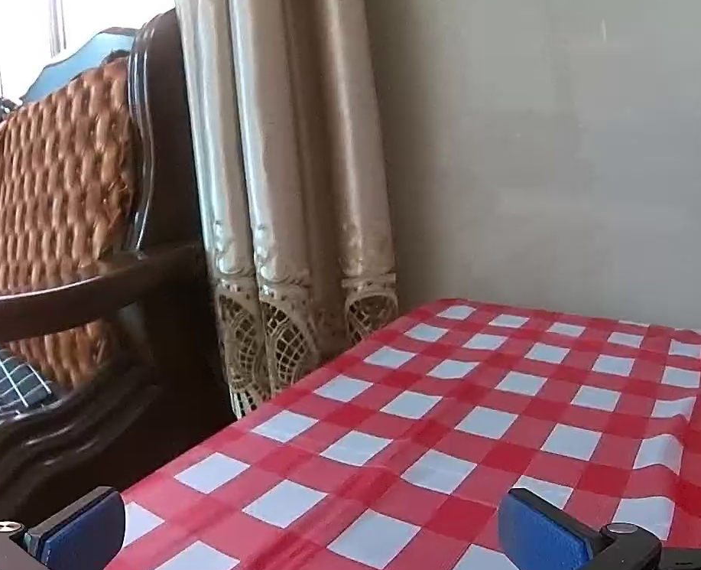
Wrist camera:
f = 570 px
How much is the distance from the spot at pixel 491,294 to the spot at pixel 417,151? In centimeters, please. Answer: approx. 17.8cm
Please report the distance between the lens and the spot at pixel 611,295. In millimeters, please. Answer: approx. 535mm
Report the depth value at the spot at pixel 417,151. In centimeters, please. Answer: approx. 62.5cm
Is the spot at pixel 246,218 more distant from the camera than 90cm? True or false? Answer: false
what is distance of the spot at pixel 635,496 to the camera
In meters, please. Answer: approx. 0.242m
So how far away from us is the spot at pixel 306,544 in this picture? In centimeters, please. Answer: approx. 23.7cm
